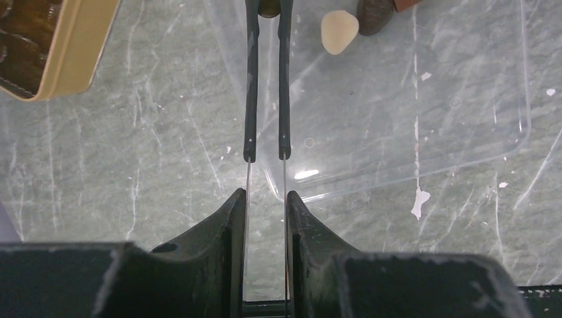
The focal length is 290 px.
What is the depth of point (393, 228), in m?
0.32
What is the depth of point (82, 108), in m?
0.31
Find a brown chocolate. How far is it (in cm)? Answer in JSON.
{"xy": [369, 16], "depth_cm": 23.8}
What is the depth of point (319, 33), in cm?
26.0
